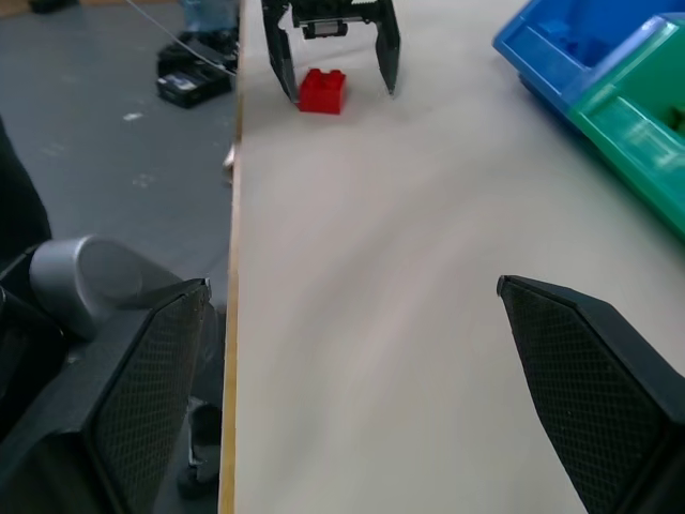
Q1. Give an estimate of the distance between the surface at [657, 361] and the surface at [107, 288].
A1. 36.4 centimeters

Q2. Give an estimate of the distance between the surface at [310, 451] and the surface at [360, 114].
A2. 24.6 centimeters

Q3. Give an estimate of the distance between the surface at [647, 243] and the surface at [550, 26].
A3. 20.0 centimeters

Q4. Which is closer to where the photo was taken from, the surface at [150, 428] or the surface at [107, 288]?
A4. The surface at [150, 428]

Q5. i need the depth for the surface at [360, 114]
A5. 31.9 centimeters

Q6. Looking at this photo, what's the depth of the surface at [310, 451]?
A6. 15.1 centimeters

